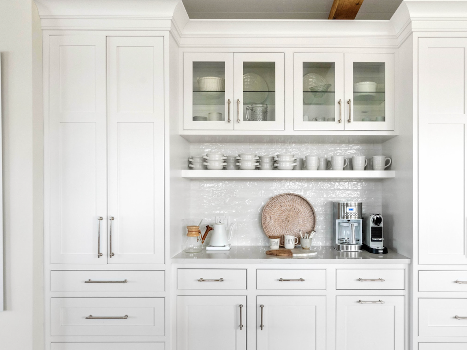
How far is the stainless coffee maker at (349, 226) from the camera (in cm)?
272.5
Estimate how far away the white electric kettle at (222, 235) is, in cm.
277.7
